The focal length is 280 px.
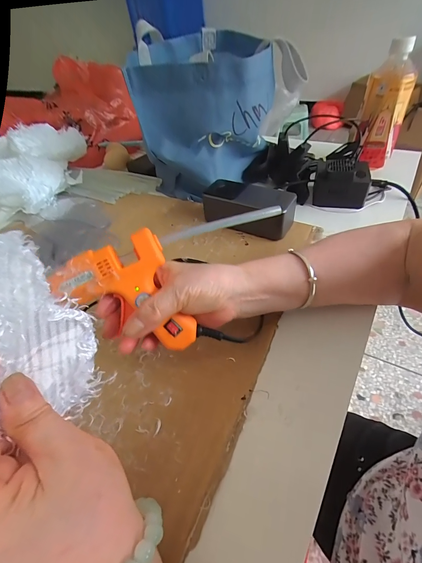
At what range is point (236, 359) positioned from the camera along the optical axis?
27.9 centimetres

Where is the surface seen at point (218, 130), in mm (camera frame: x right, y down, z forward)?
(11, -226, 416)

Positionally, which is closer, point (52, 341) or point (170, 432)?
point (52, 341)

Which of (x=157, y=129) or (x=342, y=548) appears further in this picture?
(x=157, y=129)

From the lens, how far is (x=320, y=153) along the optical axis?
680mm

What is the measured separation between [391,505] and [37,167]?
2.277 feet

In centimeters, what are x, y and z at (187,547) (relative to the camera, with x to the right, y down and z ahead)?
(-1.6, 18.1, 19.0)

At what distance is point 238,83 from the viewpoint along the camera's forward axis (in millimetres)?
366

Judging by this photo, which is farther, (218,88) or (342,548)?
(218,88)

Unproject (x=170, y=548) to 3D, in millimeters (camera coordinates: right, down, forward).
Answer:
(-27, 180, 188)

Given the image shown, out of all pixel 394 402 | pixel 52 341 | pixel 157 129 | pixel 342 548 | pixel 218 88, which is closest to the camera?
pixel 52 341

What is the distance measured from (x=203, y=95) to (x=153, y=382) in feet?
1.21

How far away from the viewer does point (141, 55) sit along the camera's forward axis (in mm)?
423

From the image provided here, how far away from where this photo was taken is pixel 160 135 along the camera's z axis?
0.43 metres

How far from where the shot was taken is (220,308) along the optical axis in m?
0.25

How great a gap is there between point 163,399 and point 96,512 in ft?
0.41

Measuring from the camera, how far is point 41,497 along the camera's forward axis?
127 mm

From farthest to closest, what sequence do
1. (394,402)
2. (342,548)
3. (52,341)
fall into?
(394,402) > (342,548) > (52,341)

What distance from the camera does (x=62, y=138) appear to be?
1.931ft

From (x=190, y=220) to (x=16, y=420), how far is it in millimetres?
365

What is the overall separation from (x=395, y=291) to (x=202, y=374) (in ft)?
0.69

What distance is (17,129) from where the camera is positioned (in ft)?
1.83

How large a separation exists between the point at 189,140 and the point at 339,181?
0.24 meters
